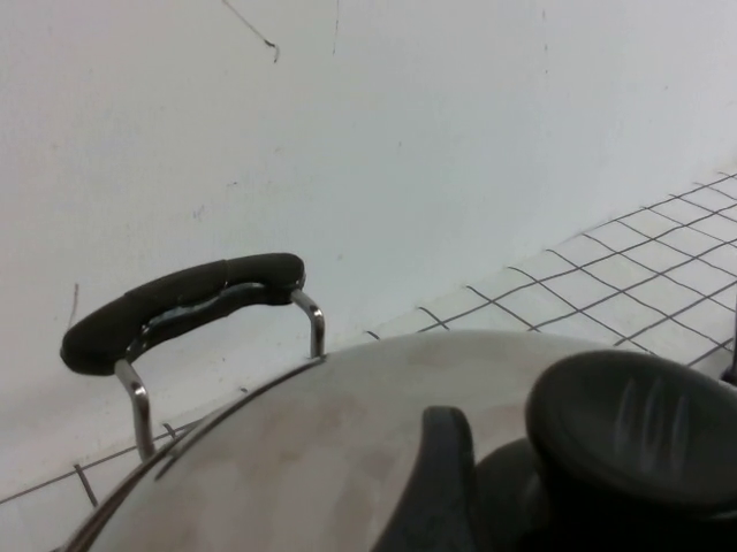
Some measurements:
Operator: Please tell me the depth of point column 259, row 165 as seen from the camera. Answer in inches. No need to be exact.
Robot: 14
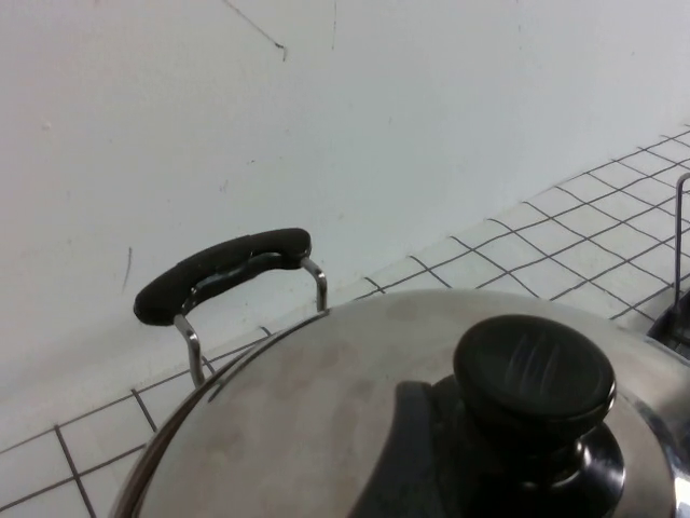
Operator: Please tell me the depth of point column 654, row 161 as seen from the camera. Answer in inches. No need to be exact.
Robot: 27
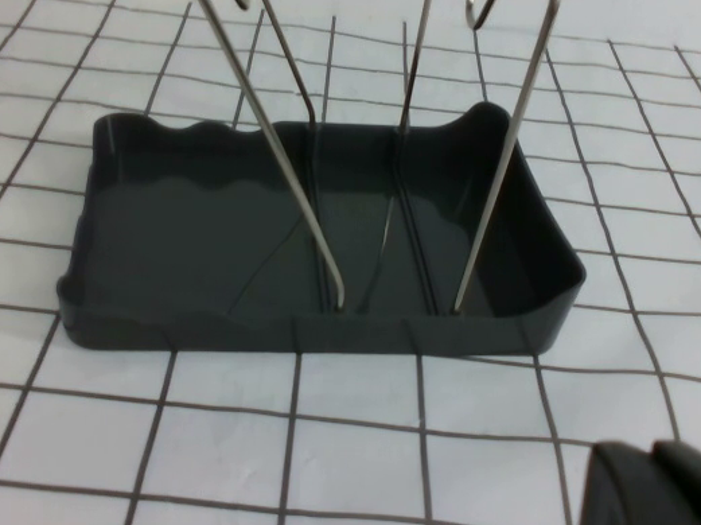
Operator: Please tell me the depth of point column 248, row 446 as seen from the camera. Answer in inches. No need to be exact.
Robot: 12
